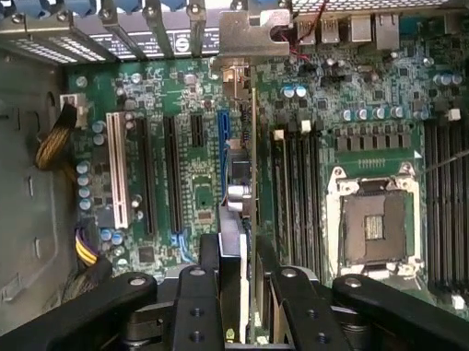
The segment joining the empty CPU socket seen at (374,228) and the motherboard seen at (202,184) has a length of 6 inches.
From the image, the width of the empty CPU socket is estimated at 2 inches.
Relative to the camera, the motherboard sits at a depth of 11 inches.
